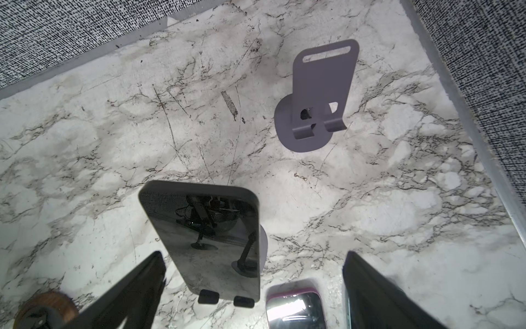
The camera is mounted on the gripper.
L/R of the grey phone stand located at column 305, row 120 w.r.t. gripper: Right.
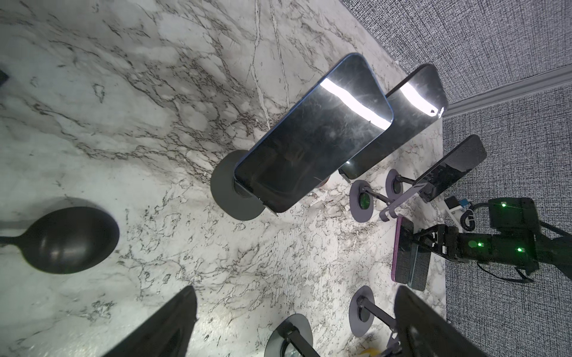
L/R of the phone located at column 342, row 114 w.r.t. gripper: Right.
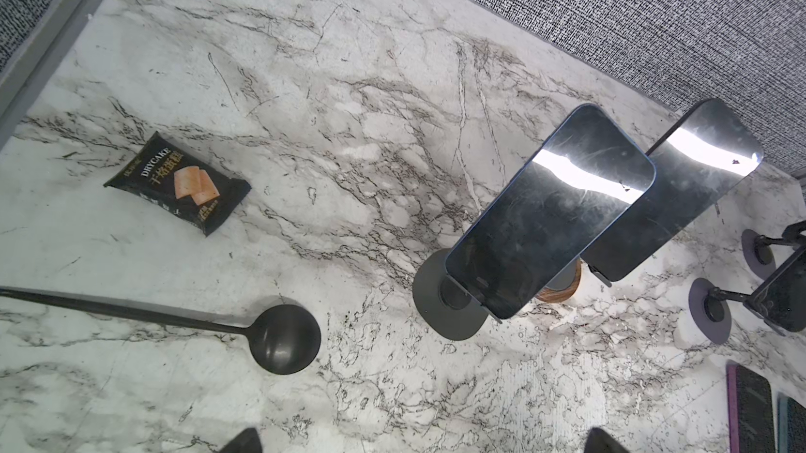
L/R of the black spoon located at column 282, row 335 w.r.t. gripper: Left.
